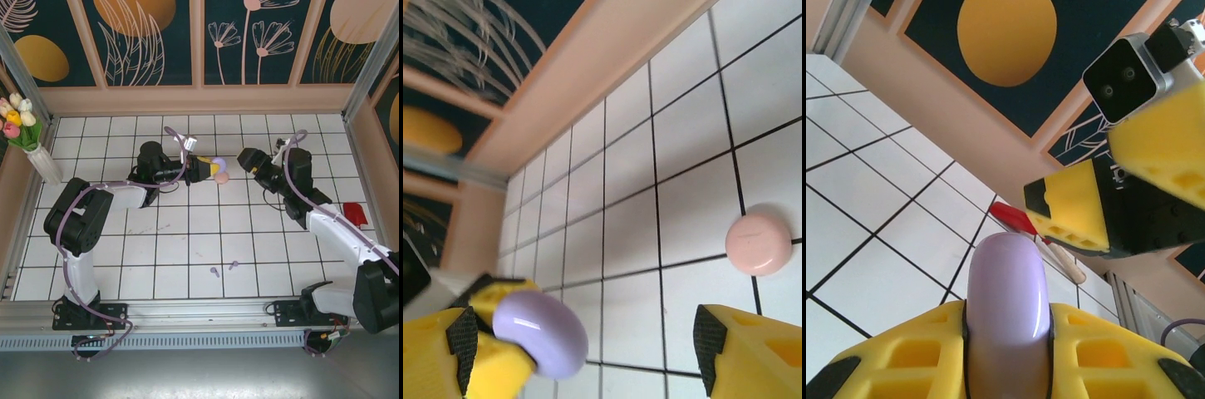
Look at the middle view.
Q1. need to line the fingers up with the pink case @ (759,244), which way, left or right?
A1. right

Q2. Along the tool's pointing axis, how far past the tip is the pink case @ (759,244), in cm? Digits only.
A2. 14.3

